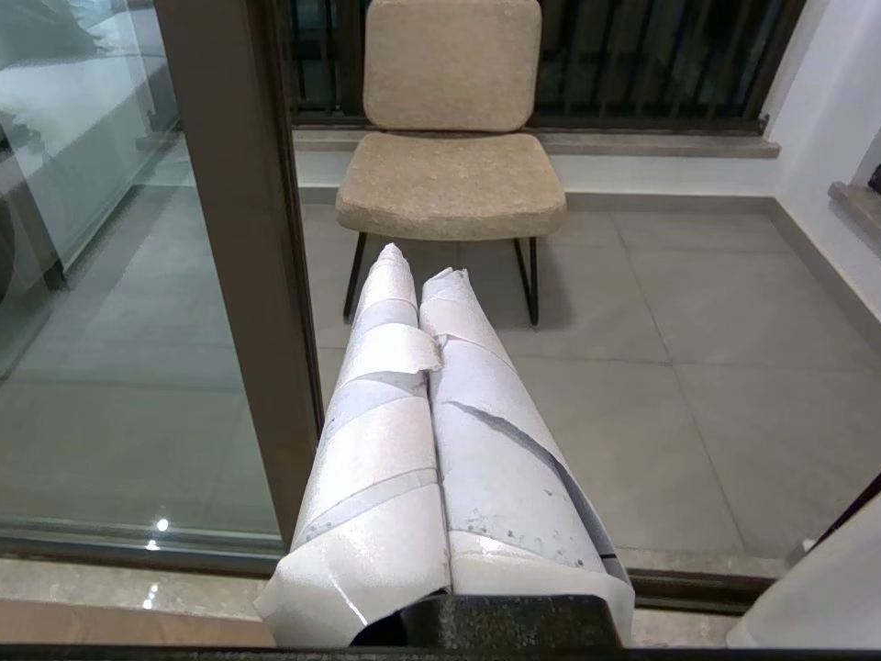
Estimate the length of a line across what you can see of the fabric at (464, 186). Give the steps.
True size ≈ 63.8 cm
Edge pixels: (341, 186), (562, 187)
Size in the image = √((562 - 341)² + (187 - 186)²) = 221 px
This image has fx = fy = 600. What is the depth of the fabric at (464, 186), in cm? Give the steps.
Depth = focal length × true size / size in the image = 600 × 63.8 / 221 = 173.2 cm
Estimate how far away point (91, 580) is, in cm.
125.1
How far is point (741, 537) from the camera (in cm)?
134.8
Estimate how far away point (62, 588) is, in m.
1.24
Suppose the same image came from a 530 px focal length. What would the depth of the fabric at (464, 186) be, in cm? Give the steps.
Depth = focal length × true size / size in the image = 530 × 63.8 / 221 = 153.0 cm
